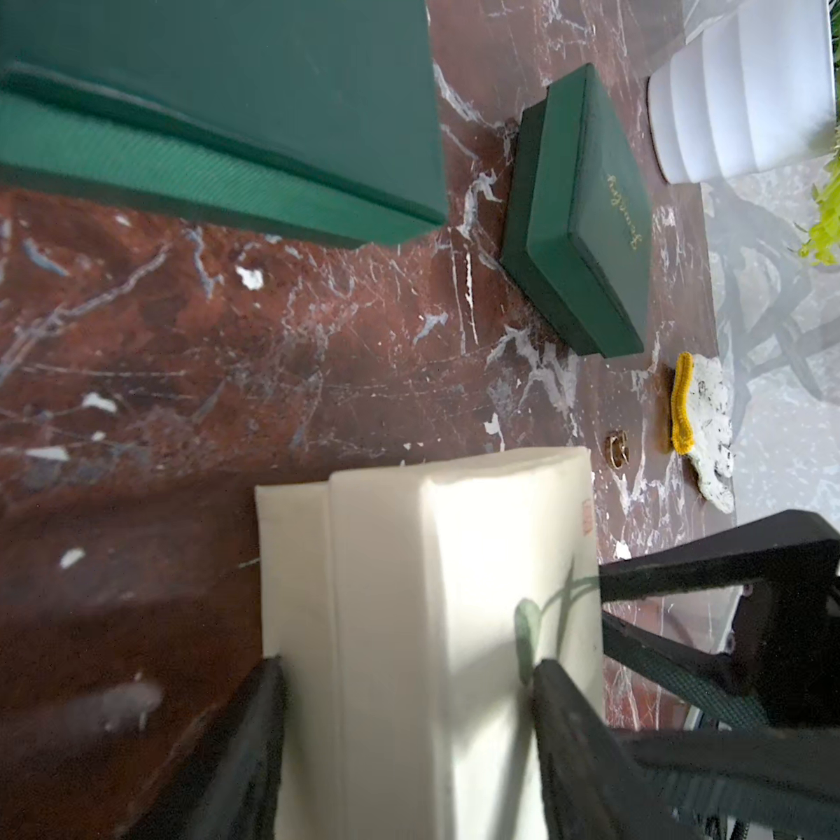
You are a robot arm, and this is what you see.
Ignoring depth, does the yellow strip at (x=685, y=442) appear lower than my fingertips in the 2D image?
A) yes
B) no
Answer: B)
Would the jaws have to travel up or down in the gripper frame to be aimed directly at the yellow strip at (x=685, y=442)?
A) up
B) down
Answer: B)
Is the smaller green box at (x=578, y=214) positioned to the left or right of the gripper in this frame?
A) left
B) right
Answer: B)
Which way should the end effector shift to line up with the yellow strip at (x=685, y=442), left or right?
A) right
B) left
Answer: A)
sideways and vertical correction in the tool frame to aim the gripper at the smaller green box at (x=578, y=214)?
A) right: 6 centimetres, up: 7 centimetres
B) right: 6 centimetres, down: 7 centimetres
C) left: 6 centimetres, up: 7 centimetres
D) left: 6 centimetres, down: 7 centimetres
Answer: A)
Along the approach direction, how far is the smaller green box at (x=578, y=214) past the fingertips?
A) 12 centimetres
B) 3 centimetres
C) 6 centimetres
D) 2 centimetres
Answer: A)
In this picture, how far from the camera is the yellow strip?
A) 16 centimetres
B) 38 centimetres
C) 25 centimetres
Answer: B)
